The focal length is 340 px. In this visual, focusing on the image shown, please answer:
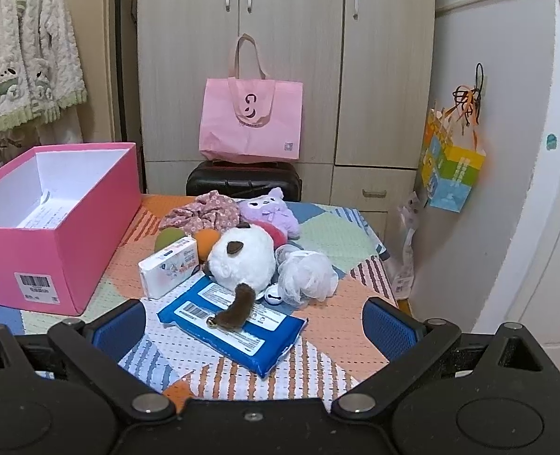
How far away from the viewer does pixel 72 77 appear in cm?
101.2

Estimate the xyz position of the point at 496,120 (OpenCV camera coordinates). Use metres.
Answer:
(0.571, -0.275, 0.757)

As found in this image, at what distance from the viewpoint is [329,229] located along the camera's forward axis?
0.54 metres

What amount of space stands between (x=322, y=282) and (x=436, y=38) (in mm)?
1218

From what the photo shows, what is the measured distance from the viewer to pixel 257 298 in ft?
1.20

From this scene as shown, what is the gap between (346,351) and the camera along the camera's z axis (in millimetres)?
324

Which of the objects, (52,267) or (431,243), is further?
(431,243)

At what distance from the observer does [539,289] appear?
2.429ft

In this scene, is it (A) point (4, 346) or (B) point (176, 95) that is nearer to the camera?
(A) point (4, 346)

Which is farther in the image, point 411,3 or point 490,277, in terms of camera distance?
point 411,3

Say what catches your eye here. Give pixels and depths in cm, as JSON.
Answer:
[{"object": "quilted table", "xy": [334, 320], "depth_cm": 36.2}, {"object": "plush", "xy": [242, 257], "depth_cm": 35.8}]

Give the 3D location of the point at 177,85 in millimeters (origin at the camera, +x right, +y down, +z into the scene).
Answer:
(-348, -490, 1100)

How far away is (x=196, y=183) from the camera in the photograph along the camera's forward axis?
1.06 metres

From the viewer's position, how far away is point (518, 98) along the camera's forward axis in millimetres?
652

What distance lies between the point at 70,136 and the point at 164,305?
1.18m

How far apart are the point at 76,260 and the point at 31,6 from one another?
1097 mm

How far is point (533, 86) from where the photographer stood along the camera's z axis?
587mm

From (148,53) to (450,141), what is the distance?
99.6 centimetres
